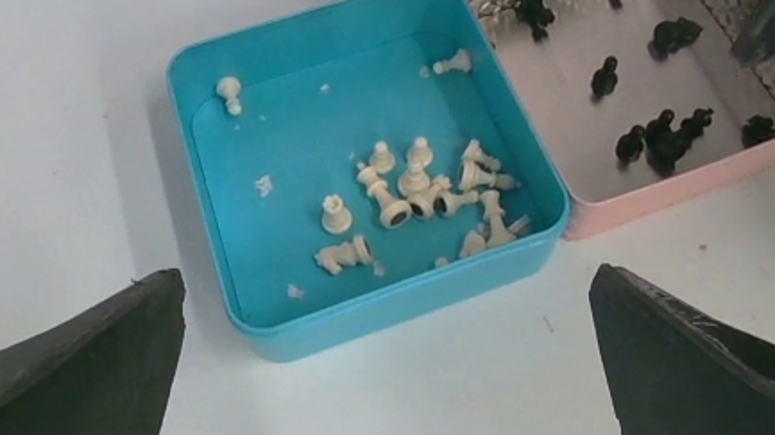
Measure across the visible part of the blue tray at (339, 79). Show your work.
Real size ≈ 19.4 cm
Opposite edges: (316, 10), (418, 314)
Size in pixels = √((418 − 316)² + (314 − 10)²) = 321 px
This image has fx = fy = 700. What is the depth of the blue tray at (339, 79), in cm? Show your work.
Distance from the camera = focal length × real size / size in pixels = 700 × 19.4 / 321 = 42.3 cm
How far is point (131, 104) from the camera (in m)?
0.461
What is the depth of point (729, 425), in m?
0.090
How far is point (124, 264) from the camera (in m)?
0.412
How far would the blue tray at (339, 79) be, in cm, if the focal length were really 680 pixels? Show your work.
Distance from the camera = focal length × real size / size in pixels = 680 × 19.4 / 321 = 41.1 cm
